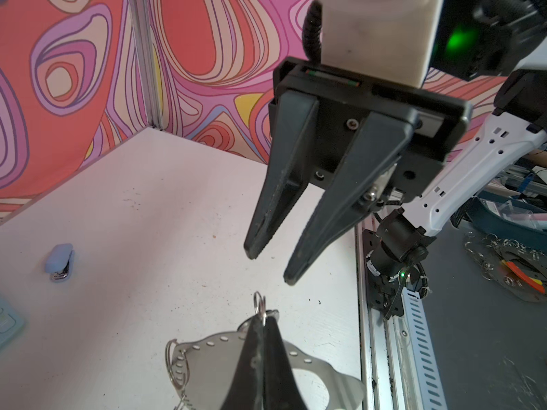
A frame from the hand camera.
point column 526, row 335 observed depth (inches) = 20
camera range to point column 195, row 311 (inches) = 15
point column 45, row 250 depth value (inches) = 16
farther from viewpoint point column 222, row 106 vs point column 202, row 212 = point column 222, row 106
